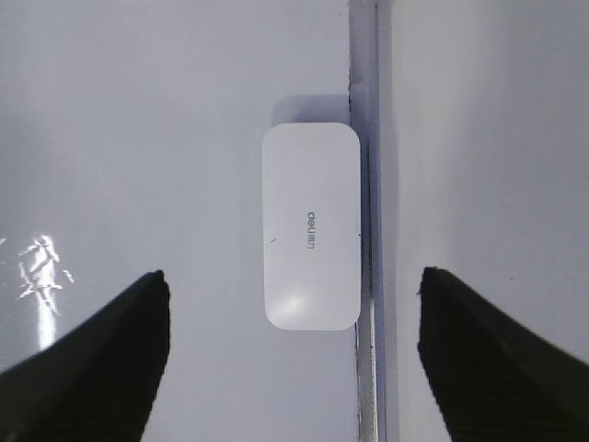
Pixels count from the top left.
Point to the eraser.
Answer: (311, 226)
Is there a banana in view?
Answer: no
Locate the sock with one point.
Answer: I'd need a view that shows the sock, and this one doesn't.
